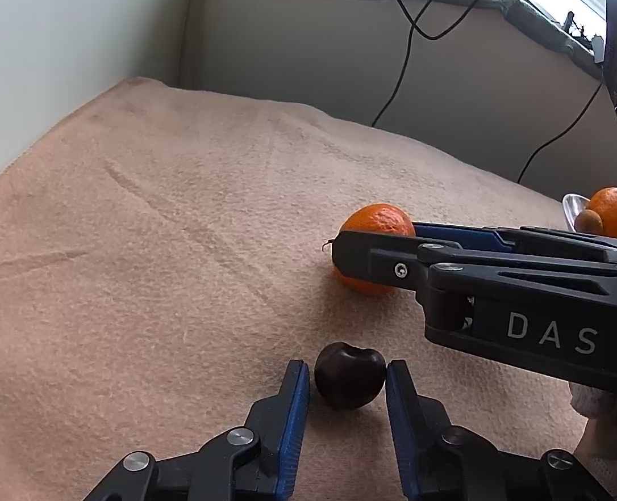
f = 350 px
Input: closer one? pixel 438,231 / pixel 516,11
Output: pixel 438,231
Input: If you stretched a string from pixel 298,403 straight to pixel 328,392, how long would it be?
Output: 1.9 cm
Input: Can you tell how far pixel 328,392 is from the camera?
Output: 11.0 cm
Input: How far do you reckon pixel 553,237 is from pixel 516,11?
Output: 37.5 cm
